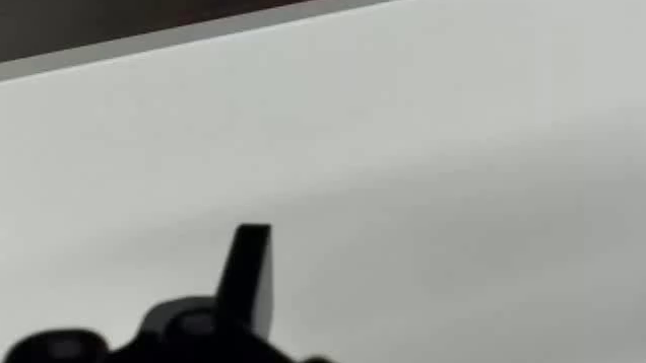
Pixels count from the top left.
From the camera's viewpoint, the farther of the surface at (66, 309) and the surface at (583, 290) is the surface at (583, 290).
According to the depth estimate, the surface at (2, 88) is 0.37 m from the camera.
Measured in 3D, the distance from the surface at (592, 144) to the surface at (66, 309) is 0.33 m.
